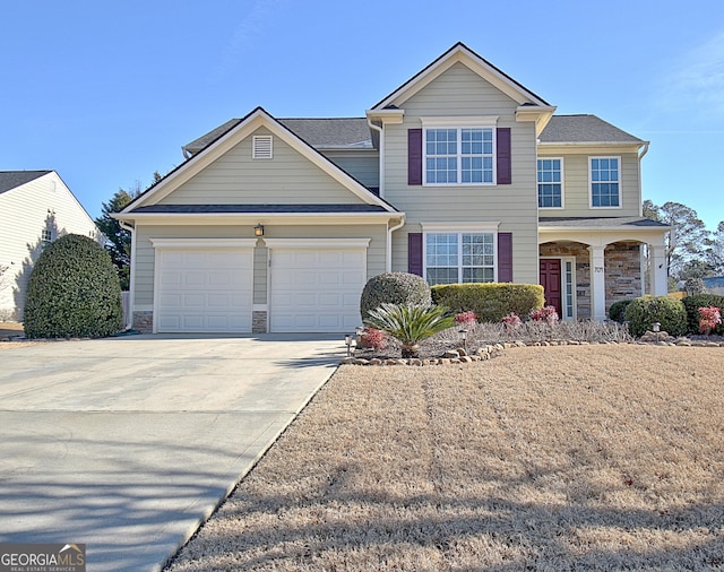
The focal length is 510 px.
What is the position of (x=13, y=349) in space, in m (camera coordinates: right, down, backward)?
(-6.81, 1.25, -9.98)

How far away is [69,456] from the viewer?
3.76 m

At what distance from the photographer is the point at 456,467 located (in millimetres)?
3512

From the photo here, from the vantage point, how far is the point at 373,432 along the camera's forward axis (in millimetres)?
4211

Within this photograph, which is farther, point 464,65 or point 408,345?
point 464,65

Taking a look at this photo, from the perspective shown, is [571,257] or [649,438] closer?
[649,438]

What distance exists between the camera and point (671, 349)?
8.27 meters

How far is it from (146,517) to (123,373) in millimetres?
4794

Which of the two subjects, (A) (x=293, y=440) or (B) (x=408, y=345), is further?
(B) (x=408, y=345)

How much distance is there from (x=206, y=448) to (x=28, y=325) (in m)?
10.4

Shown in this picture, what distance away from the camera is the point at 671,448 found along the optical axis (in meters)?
3.84

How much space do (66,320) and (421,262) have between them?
349 inches

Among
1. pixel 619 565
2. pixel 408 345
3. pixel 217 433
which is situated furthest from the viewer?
pixel 408 345

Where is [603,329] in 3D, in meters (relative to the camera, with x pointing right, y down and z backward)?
(4.81, 0.87, -10.18)

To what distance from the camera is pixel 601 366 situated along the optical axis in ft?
22.2

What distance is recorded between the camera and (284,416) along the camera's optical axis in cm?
476

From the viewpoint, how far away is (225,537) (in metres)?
2.61

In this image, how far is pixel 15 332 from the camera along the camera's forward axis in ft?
48.2

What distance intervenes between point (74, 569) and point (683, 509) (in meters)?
3.23

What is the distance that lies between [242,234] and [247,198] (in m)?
1.16

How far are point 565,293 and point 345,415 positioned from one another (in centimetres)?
1366

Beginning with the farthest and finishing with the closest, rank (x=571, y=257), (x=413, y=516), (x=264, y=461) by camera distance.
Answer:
(x=571, y=257) > (x=264, y=461) > (x=413, y=516)

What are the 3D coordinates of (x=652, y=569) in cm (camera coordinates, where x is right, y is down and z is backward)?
(133, 130, -234)
